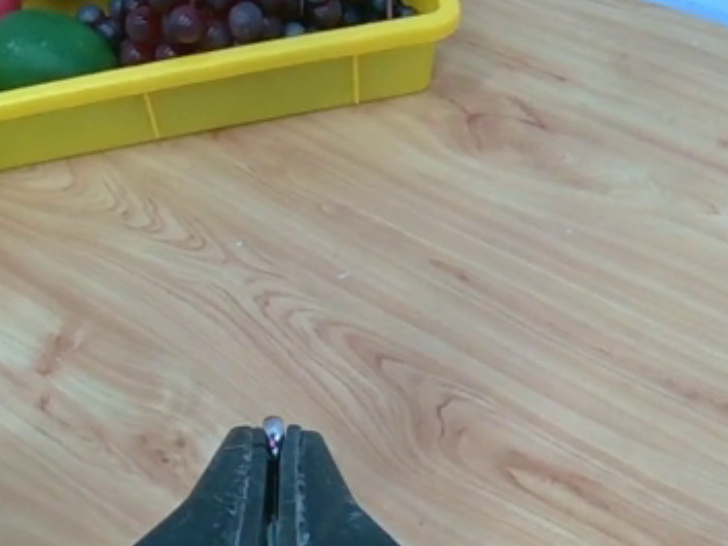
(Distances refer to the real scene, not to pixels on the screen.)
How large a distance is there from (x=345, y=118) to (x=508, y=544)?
285 mm

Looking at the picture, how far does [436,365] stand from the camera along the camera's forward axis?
45.1 cm

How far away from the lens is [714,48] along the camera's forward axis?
58.9cm

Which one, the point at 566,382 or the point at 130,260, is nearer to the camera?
the point at 566,382

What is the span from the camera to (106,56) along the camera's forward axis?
0.536 meters

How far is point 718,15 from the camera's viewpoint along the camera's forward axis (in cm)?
63.2

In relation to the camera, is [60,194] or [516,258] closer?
[516,258]

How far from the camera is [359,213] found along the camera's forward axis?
514 millimetres

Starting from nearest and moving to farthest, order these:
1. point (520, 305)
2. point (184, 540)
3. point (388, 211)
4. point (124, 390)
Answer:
point (184, 540)
point (124, 390)
point (520, 305)
point (388, 211)

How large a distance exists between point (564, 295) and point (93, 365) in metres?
0.250

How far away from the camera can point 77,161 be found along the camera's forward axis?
0.545 m

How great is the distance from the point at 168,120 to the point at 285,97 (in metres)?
0.072

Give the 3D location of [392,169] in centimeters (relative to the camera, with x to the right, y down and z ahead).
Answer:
(1.5, -6.0, 53.3)

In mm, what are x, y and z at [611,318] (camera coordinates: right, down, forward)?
(125, 24, 467)

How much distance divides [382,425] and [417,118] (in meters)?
0.214

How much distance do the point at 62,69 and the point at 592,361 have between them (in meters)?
0.342

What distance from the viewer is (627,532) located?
39.7cm

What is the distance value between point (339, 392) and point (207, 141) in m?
0.199

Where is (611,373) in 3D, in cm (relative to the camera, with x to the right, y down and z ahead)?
(12.0, 5.1, 44.6)

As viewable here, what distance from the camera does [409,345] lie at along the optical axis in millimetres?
458

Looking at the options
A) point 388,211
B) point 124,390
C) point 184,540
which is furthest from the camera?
point 388,211

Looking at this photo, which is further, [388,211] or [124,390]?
[388,211]

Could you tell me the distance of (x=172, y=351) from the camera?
458 millimetres
